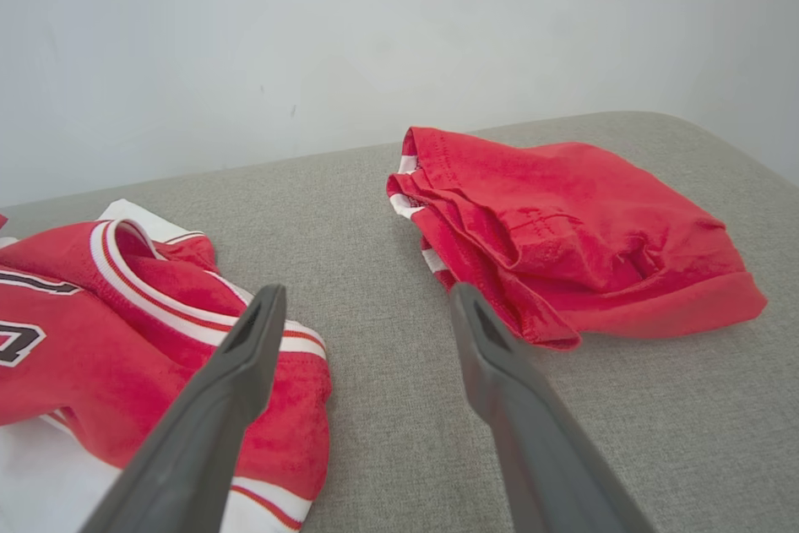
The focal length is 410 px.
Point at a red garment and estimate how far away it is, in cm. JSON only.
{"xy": [589, 252], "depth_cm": 17.4}
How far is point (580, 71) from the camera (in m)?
0.523
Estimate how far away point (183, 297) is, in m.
0.204
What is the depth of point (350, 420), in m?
0.186
